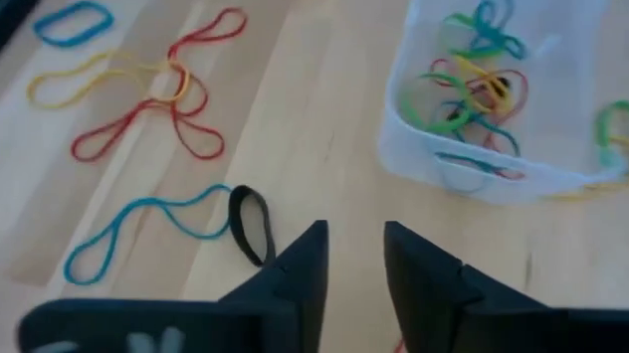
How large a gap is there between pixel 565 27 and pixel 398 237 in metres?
0.362

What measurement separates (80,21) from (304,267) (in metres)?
0.372

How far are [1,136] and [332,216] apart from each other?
0.920ft

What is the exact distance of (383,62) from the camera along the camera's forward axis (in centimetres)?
29.9

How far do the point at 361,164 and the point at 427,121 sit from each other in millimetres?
70

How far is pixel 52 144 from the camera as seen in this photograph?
26.3cm

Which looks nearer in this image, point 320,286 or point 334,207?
point 320,286

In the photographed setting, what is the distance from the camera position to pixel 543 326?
0.037m

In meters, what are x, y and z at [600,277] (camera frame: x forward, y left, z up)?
(0.230, -0.208, -0.074)

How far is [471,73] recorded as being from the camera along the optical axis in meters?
0.289

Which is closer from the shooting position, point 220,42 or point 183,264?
point 183,264

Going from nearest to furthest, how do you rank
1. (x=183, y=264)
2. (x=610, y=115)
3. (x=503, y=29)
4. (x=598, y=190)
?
(x=183, y=264) < (x=598, y=190) < (x=610, y=115) < (x=503, y=29)

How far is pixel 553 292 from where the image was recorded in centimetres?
22.5

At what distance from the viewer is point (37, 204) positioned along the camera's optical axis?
245mm

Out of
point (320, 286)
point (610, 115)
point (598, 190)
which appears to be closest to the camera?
point (320, 286)

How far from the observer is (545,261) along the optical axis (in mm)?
233

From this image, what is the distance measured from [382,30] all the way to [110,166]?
10.68 inches

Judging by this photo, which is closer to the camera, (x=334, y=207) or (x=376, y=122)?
(x=334, y=207)

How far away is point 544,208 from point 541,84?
121 millimetres

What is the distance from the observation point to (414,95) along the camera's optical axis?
0.931ft

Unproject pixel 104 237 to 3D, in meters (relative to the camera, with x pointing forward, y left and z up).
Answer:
(0.236, 0.155, -0.045)

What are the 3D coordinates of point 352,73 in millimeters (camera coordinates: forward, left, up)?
(294, -35, 94)

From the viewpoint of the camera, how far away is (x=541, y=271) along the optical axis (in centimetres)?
23.0
